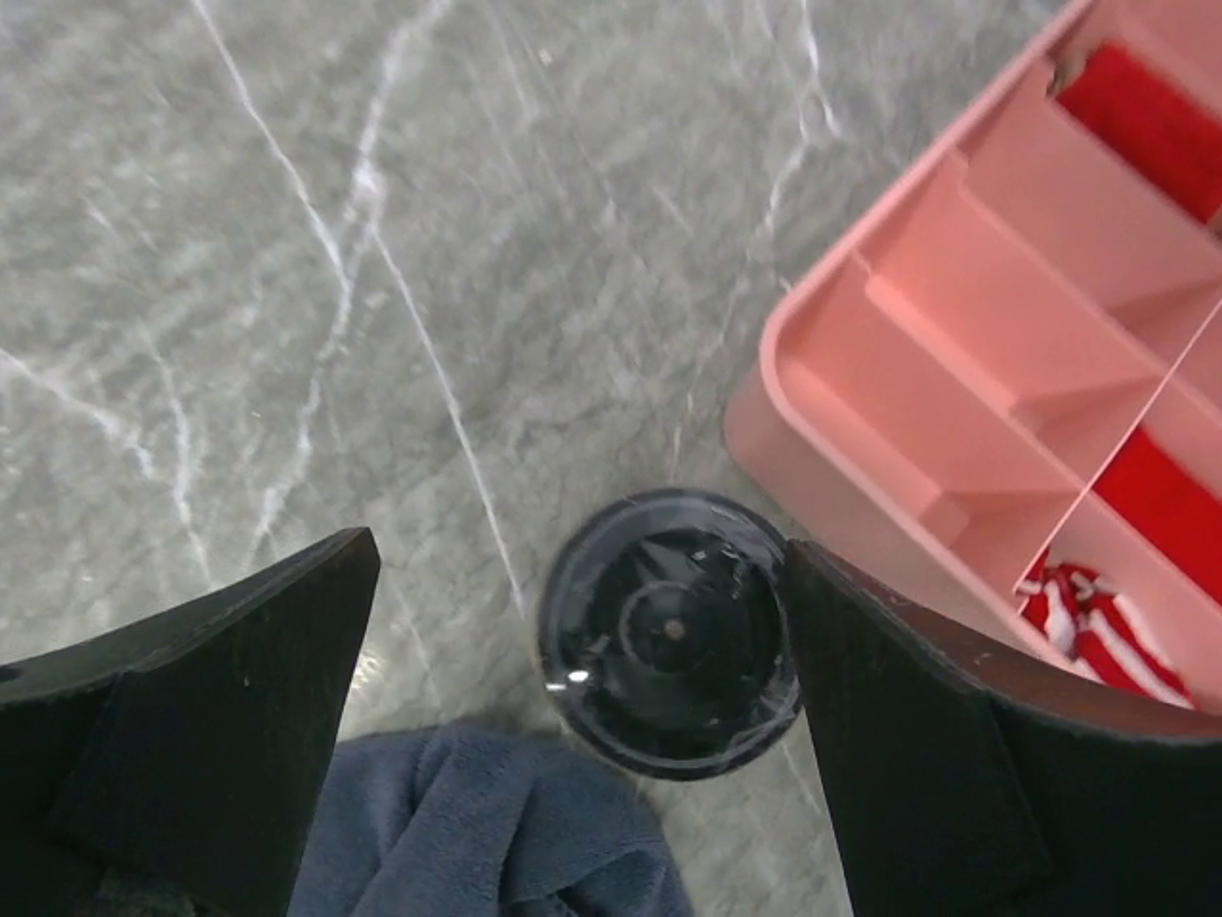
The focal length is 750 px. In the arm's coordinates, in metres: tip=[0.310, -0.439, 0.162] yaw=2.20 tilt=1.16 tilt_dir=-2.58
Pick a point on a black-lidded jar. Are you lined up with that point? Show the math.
Black-lidded jar: pixel (669, 633)
Going straight down, the gripper lands at: (573, 560)
Gap right in the image ≈ 0.021 m
Gap up in the image ≈ -0.015 m
Image right, in the arm's axes = (cos(yaw), sin(yaw)) = (cos(2.20), sin(2.20)) = (-0.589, 0.808)
Image up, in the arm's axes = (-sin(yaw), cos(yaw)) = (-0.808, -0.589)
Move = gap right × image right + gap up × image up = 0.021 × (-0.589, 0.808) + (-0.015) × (-0.808, -0.589) = (0.000, 0.026) m
Goal = tip + move = (0.310, -0.439) + (0.000, 0.026) = (0.310, -0.413) m
Distance to move = √(0.000² + 0.026²) = 0.026 m
Lined up (within 0.02 m)? 0.026 ≥ 0.02, so no
